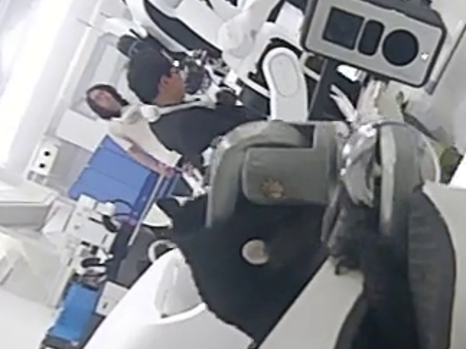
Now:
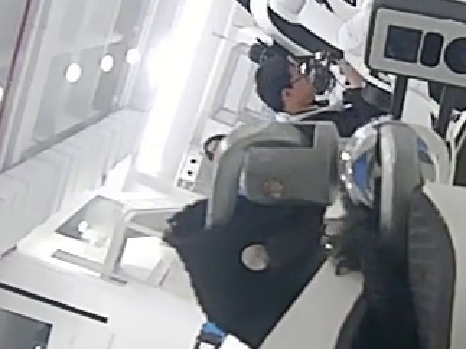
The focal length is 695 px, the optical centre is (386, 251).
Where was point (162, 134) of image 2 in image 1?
[13, 122]
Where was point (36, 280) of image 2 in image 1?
out of view
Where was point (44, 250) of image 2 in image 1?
out of view
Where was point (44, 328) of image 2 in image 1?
out of view
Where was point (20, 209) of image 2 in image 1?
out of view
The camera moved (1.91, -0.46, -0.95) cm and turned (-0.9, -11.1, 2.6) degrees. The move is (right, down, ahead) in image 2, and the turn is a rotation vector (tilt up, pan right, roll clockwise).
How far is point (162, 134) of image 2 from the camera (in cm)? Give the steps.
Same point in image 1: (13, 122)
Lens distortion: too large to triangulate
Depth by eye ≈ 597.3 cm
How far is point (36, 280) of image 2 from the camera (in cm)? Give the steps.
Same point in image 1: out of view, so can't triangulate
Depth by eye ≈ 557.6 cm
